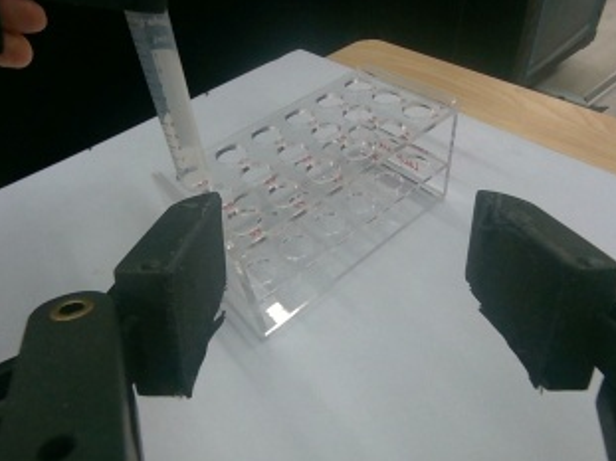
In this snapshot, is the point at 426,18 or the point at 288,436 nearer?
the point at 288,436

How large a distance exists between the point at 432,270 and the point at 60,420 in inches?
8.84

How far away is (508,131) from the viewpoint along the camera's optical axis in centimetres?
36.5

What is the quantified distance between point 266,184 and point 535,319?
0.515 feet

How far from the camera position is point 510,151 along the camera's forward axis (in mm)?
315

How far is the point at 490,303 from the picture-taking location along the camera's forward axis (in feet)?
0.296

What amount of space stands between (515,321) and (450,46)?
1.370 metres

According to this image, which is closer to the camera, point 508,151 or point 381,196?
point 381,196

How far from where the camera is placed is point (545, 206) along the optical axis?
0.273 meters

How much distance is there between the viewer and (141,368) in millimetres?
75

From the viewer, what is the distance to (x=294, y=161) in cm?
22.5

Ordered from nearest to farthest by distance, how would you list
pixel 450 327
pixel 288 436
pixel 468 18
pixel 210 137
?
pixel 288 436 → pixel 450 327 → pixel 210 137 → pixel 468 18

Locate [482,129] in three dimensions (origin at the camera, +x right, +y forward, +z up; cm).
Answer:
(13.9, 33.9, 8.0)

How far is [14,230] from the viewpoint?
0.323 meters

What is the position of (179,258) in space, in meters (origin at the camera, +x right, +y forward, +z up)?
(-0.022, 0.074, -0.005)

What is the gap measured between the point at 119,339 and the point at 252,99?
1.257 feet

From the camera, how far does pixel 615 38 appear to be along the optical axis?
181.8 cm
